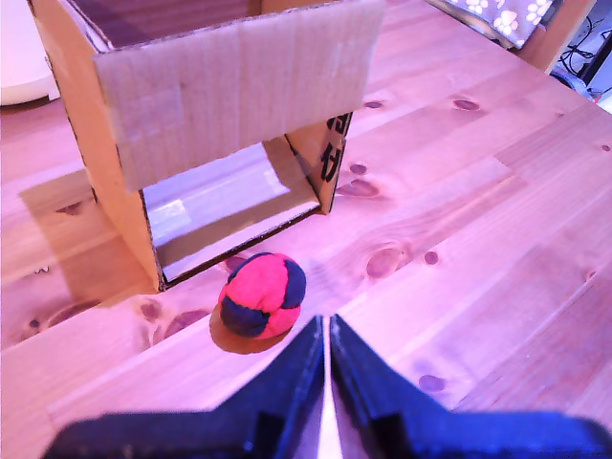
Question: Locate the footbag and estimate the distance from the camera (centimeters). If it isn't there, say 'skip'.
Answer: column 263, row 294, 25.8 cm

